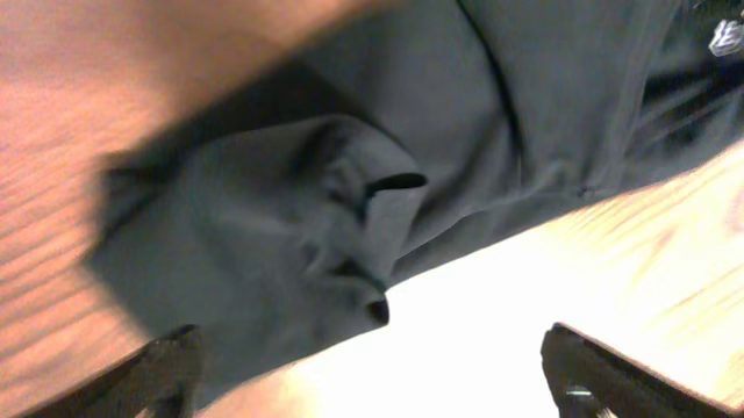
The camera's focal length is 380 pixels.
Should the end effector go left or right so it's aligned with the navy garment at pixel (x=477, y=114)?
Right
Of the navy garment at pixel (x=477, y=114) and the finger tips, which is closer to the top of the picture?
The navy garment at pixel (x=477, y=114)
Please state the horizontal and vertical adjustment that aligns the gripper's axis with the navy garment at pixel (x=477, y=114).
Right 6.5 cm; up 2.2 cm
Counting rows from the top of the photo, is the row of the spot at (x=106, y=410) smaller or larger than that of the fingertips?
Larger
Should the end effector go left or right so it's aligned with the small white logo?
Right
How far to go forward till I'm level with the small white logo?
About 20.6 cm
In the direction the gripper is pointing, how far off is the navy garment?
About 17.0 cm
